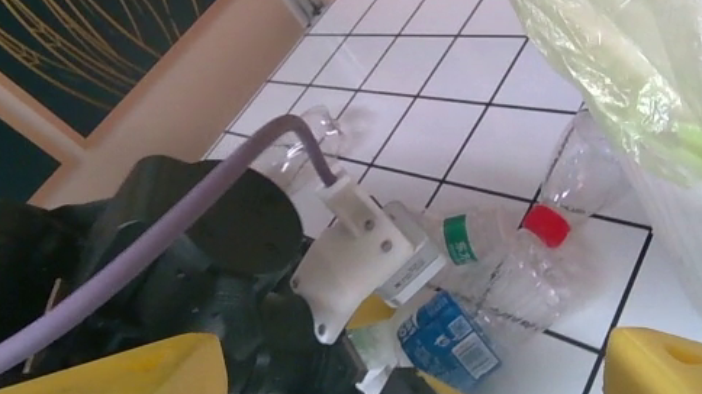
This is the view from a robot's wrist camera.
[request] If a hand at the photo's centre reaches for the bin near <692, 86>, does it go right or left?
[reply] Right.
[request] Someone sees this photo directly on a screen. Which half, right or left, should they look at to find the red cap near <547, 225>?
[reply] Right.
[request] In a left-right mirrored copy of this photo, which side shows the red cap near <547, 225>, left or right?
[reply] Left.
